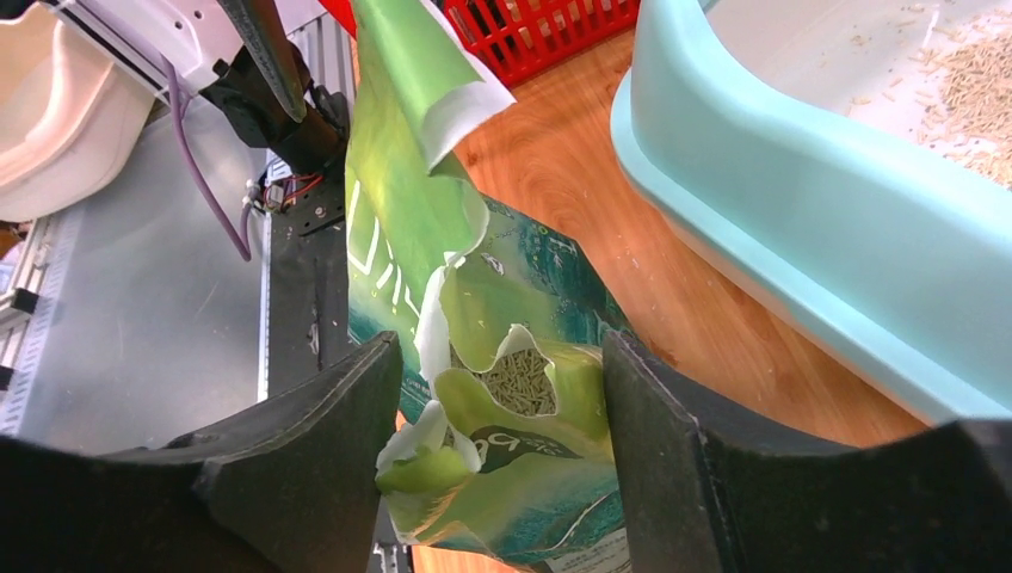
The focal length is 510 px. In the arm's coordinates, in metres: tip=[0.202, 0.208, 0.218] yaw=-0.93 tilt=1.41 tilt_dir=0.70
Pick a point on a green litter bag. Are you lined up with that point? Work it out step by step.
Green litter bag: at (525, 394)
Spot straight below the gripper: (606, 469)
Offset right in the picture ≈ 0.016 m, after correcting for the viewing angle (in raw pixels, the point is left of the landing spot)
Offset up in the picture ≈ -0.019 m, after correcting for the viewing angle (in raw pixels, the point is above the landing spot)
Picture right, in the arm's axes = (cos(yaw), sin(yaw)) = (cos(-0.93), sin(-0.93)) = (0.598, -0.802)
Picture up, in the arm's axes = (-sin(yaw), cos(yaw)) = (0.802, 0.598)
Move = offset right × picture right + offset up × picture up = 0.016 × (0.598, -0.802) + (-0.019) × (0.802, 0.598) = (-0.006, -0.024) m
New position = tip + move = (0.202, 0.208) + (-0.006, -0.024) = (0.196, 0.184) m
Distance to move = √((-0.006)² + (-0.024)²) = 0.025 m
Lined up (within 0.02 m)? 0.025 ≥ 0.02, so no
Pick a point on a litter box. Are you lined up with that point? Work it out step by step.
Litter box: at (782, 146)
Spot straight below the gripper: (606, 469)
Offset right in the picture ≈ 0.107 m
Offset up in the picture ≈ 0.088 m
Picture right, in the arm's axes = (cos(yaw), sin(yaw)) = (cos(-0.93), sin(-0.93)) = (0.598, -0.802)
Picture up, in the arm's axes = (-sin(yaw), cos(yaw)) = (0.802, 0.598)
Move = offset right × picture right + offset up × picture up = 0.107 × (0.598, -0.802) + 0.088 × (0.802, 0.598) = (0.135, -0.033) m
New position = tip + move = (0.202, 0.208) + (0.135, -0.033) = (0.337, 0.175) m
Distance to move = √(0.135² + (-0.033)²) = 0.139 m
Lined up (within 0.02 m)? 0.139 ≥ 0.02, so no
